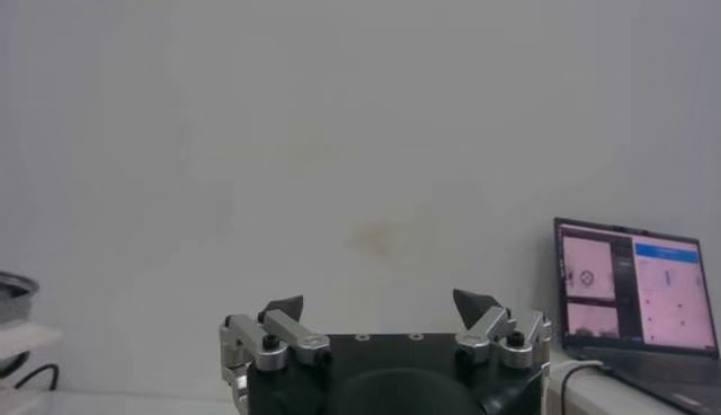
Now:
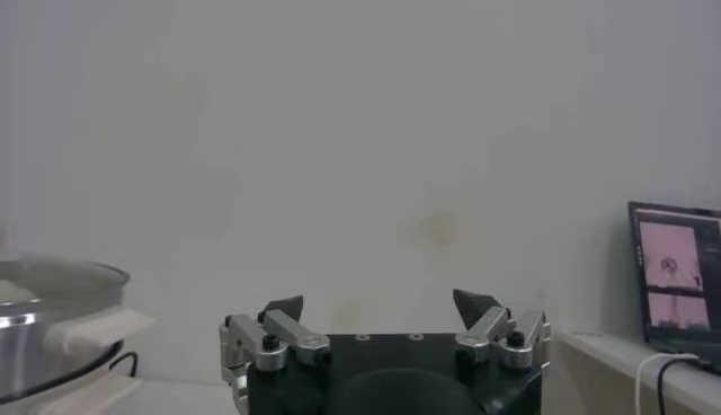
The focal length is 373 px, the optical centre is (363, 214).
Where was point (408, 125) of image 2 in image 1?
[351, 138]
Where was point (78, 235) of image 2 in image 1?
out of view
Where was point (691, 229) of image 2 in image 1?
[608, 244]
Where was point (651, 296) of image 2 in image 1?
[570, 305]
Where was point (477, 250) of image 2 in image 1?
[414, 261]
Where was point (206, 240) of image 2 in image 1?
[141, 247]
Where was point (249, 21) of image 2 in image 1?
[194, 28]
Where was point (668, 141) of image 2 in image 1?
[592, 162]
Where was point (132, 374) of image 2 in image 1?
[52, 388]
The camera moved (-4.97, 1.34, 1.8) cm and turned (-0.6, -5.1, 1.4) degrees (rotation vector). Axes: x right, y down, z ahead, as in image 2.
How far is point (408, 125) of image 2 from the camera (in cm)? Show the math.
Match in image 1: (351, 138)
Lens distortion: small
With the camera's turn undone = (351, 138) rotated by (0.6, 5.1, -1.4) degrees = (382, 134)
Disparity in x = 382 - 408 = -26 px
Pixels from centre = 382 - 363 = 19 px
Depth = (focal length * move right - pixels from centre * move ahead) / disparity = (373 * (-4.97) - 19 * 1.8) / (-26) = (-1853.81 - 34.2) / (-26) = -1888.01 / (-26) = 72.6 cm
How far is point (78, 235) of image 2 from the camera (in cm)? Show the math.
Match in image 1: out of view, so can't triangulate
Depth: about 66.1 cm
